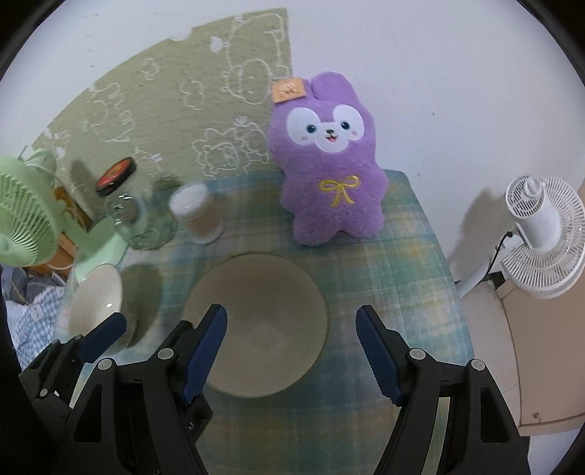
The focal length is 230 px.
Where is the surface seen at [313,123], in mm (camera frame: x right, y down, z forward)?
(25, -141, 220)

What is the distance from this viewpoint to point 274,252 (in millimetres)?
287

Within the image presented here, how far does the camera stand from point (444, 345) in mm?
189

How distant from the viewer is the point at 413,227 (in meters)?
0.282

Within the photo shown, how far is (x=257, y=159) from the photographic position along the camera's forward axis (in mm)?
353

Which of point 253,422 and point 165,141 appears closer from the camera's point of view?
point 253,422

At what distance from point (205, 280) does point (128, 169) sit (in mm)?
189

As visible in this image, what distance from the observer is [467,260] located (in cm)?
67.2

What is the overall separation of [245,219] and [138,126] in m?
0.252

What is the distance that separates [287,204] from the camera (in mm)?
271

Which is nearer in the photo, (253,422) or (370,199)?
(253,422)

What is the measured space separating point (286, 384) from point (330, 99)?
11.52 inches

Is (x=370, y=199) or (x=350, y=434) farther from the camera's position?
(x=370, y=199)

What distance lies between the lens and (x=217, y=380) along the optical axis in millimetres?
146

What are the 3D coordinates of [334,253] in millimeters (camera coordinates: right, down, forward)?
(54, 3, 275)

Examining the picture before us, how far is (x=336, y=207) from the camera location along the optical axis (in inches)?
9.51

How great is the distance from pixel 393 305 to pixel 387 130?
10.66 inches

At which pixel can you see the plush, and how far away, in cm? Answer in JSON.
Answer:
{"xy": [325, 161], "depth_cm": 22.5}
